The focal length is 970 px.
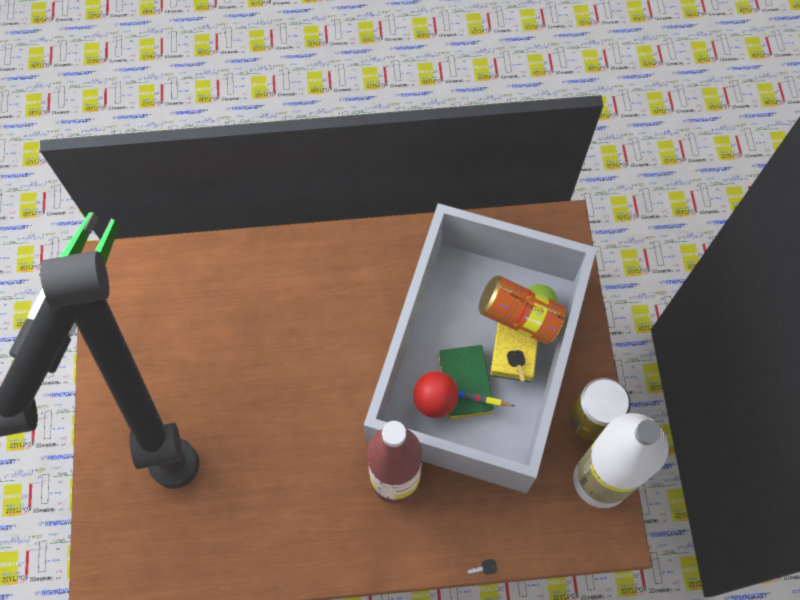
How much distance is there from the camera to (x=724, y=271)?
189.1cm

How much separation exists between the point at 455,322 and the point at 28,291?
1344 mm

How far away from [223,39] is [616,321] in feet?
4.403

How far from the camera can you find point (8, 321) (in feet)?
7.988

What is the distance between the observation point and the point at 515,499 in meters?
1.502

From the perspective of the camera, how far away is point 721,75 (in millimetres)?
2700

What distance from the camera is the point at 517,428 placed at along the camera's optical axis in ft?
5.053

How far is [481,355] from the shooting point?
155.9cm

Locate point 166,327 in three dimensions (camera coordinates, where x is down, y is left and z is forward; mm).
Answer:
(45, 385, 1607)

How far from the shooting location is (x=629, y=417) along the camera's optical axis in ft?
4.241

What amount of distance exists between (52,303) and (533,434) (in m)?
0.761

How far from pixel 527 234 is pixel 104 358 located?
68.0 cm

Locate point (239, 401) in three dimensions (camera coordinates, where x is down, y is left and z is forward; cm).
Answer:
(16.3, 25.7, 156.0)

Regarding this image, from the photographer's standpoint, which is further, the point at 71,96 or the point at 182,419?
the point at 71,96

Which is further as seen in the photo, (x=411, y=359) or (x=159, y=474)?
(x=411, y=359)

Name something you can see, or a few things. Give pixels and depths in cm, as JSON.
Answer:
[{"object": "can", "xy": [598, 407], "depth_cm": 144.2}]

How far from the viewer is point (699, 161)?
2600 mm

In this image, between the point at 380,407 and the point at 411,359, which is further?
the point at 411,359
